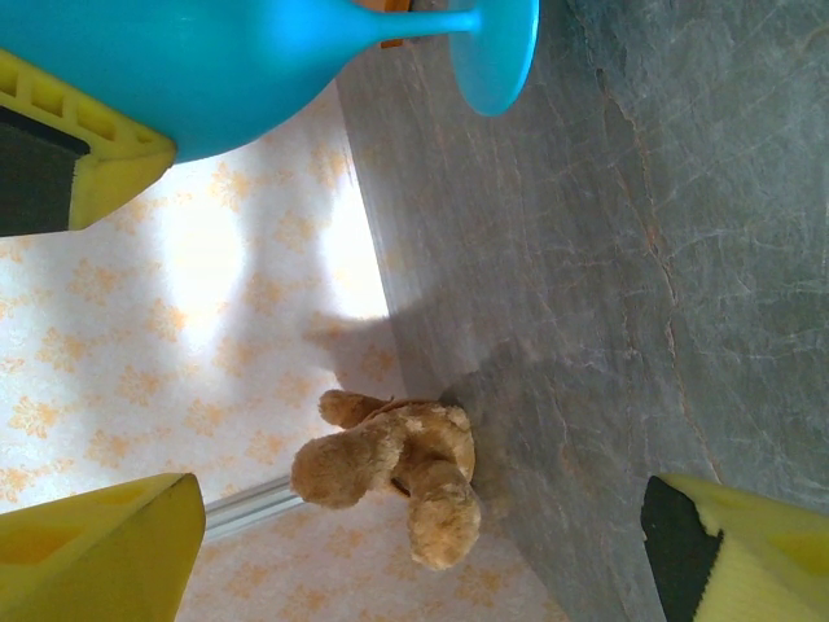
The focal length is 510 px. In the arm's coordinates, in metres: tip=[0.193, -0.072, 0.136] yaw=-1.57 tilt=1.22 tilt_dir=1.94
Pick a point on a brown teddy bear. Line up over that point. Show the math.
Brown teddy bear: pixel (409, 447)
Spot straight below the gripper: right of the picture
Gap right in the picture ≈ -0.193 m
Gap up in the picture ≈ -0.343 m
Picture right, in the arm's axes = (cos(yaw), sin(yaw)) = (cos(-1.57), sin(-1.57)) = (0.001, -1.000)
Picture up, in the arm's axes = (-sin(yaw), cos(yaw)) = (1.000, 0.001)
Move = gap right · picture right + gap up · picture up = -0.193 · (0.001, -1.000) + (-0.343) · (1.000, 0.001) = (-0.343, 0.193) m
Goal = tip + move = (0.193, -0.072) + (-0.343, 0.193) = (-0.150, 0.121) m
Length of the move = √((-0.343)² + 0.193²) = 0.394 m
Lined up to begin with (within 0.02 m)? 0.394 ≥ 0.02, so no
